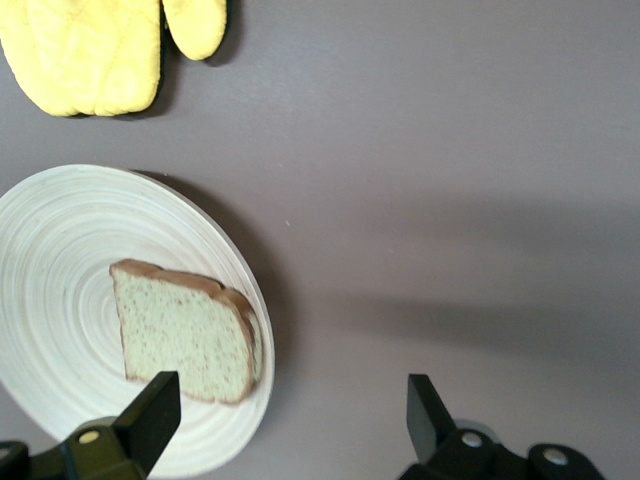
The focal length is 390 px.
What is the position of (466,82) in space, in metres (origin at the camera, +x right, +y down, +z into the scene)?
(0.100, -0.111, 0.268)

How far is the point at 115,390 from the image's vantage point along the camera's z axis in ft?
1.261

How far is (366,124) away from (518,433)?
0.927 ft

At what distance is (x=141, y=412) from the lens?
11.9 cm

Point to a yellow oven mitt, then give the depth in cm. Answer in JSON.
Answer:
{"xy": [90, 50], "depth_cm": 29.2}

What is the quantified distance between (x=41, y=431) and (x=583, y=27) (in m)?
0.641

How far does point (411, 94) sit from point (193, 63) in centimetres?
17.2

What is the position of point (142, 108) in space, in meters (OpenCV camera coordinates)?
(-0.142, -0.105, 0.302)

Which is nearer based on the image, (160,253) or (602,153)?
(602,153)

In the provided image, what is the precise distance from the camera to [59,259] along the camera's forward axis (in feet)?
1.164

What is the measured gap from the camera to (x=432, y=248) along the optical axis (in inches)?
11.80

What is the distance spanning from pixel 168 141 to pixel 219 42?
0.094 meters

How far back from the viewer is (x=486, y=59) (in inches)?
10.29

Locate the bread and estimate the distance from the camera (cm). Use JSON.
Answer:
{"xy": [185, 341], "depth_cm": 31.8}

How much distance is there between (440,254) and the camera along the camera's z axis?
30.0 cm

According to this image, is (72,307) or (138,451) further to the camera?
(72,307)

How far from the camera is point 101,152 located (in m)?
0.341

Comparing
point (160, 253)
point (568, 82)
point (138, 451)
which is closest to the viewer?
point (138, 451)

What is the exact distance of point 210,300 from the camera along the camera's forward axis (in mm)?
296
